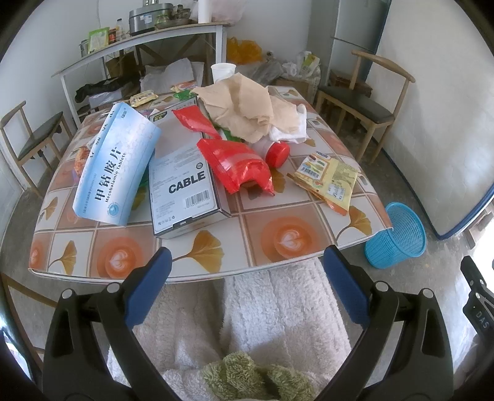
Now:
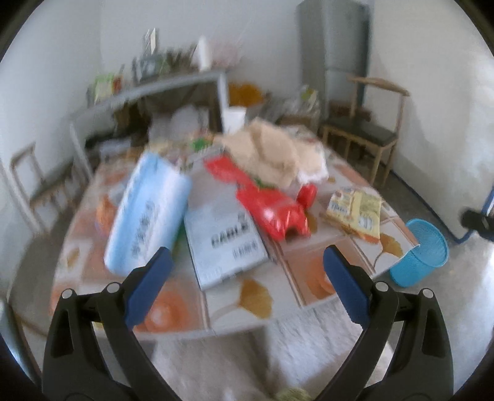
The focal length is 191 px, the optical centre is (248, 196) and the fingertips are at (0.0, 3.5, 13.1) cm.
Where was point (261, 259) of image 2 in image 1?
[210, 210]
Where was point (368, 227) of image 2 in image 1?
[337, 196]
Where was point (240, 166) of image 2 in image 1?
[210, 116]
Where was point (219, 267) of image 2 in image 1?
[173, 215]
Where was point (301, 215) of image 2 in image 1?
[264, 171]
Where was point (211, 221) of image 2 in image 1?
[172, 169]
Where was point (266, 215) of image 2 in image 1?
[223, 166]
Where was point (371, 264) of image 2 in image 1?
[334, 235]
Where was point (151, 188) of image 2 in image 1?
[118, 135]
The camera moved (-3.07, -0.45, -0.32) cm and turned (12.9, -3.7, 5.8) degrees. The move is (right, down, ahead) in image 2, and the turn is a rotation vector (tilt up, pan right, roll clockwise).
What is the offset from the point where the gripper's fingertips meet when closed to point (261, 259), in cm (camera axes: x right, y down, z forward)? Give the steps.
Same point in image 1: (210, 210)
Lens distortion: small
Without the rotation = (210, 210) rotated by (-12.9, 3.7, -5.8) degrees = (225, 258)
Shift in x = 225 − 261 = -36 px
Pixels from centre = 225 − 248 = -23 px
Depth = (focal length × move right − pixels from centre × move ahead) ÷ shift = (191 × (-3.07) − (-23) × (-0.32)) ÷ (-36) = (-586.37 − 7.36) ÷ (-36) = -593.73 ÷ (-36) = 16.5 cm
Right of the camera ≈ 1.1 cm
Down from the camera ≈ 5.7 cm
Offset = (right, down, depth) − fingertips = (1.1, 5.7, 16.5) − (0.0, 3.5, 13.1) = (1.1, 2.2, 3.4) cm
Would closing now pinch that exact spot? no
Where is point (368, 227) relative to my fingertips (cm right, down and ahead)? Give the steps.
Same point in image 1: (337, 196)
Lens distortion: too large to triangulate
Estimated depth ≈ 23.0 cm
Right of the camera ≈ 17.0 cm
Down from the camera ≈ 4.4 cm
Offset = (right, down, depth) − fingertips = (17.0, 4.4, 23.0) − (0.0, 3.5, 13.1) = (17.0, 0.9, 9.9) cm
Would closing now pinch that exact spot? no
